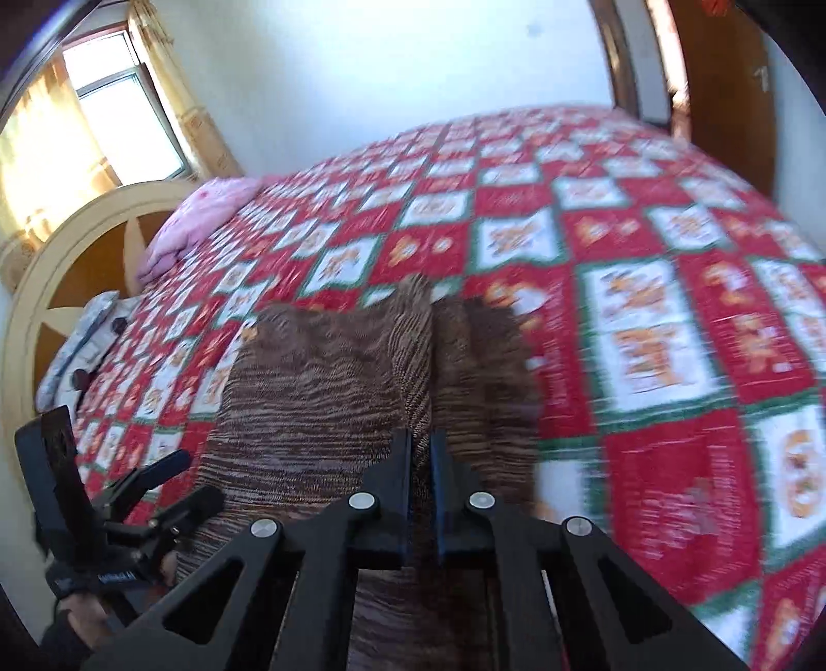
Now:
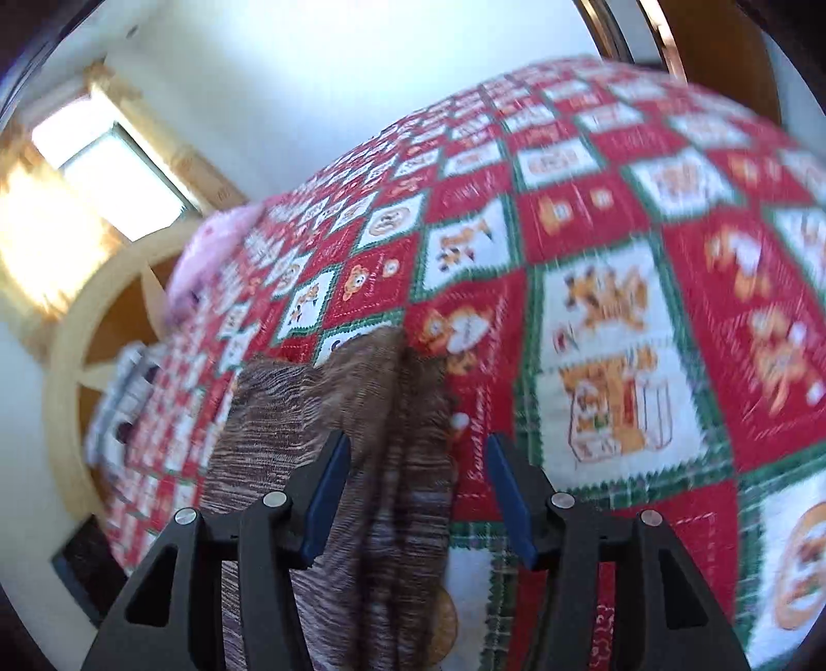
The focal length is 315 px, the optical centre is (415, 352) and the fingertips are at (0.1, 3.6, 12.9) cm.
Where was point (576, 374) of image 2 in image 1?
[622, 337]
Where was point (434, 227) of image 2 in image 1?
[485, 220]
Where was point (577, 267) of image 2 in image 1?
[615, 269]
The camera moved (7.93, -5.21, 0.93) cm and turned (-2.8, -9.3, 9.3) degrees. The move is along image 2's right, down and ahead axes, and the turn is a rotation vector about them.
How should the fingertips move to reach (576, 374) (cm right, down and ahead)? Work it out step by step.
Same point in image 1: (622, 337)
Lens distortion: too large to triangulate
Depth ≈ 13.7 cm
Right of the camera ≈ 7.7 cm
Down from the camera ≈ 1.1 cm
From the fingertips = (right, down, depth) − fingertips = (7.7, 1.1, 13.7) − (0.1, 3.6, 12.9) = (7.6, -2.5, 0.8) cm
Would closing now pinch that exact spot? no
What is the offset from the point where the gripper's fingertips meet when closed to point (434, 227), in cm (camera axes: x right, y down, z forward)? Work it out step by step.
Same point in image 1: (485, 220)
Lens distortion: small
Without the rotation = (485, 220) rotated by (2.8, 9.3, -9.3) degrees = (518, 180)
Shift in x = 518 − 434 = 84 px
Pixels from centre = 518 − 415 = 103 px
Depth = (focal length × move right − pixels from centre × move ahead) / shift = (315 × 7.93 − 103 × 0.93) / 84 = (2497.95 − 95.79) / 84 = 2402.16 / 84 = 28.6 cm
Right of the camera ≈ 1.9 cm
Down from the camera ≈ -12.1 cm
From the fingertips = (right, down, depth) − fingertips = (1.9, -12.1, 28.6) − (0.1, 3.6, 12.9) = (1.8, -15.7, 15.7) cm
Would closing now pinch that exact spot? no
